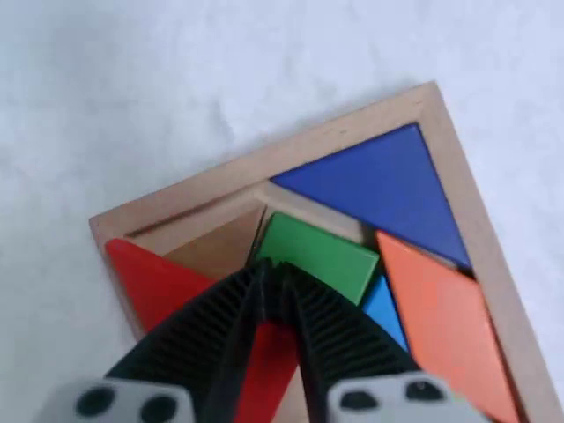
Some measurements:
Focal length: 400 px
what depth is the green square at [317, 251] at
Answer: 13.3 centimetres.
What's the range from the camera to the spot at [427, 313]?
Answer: 13.1 centimetres.
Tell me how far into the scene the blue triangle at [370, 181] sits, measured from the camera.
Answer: 12.9 centimetres.
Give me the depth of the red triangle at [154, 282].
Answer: 13.7 centimetres.
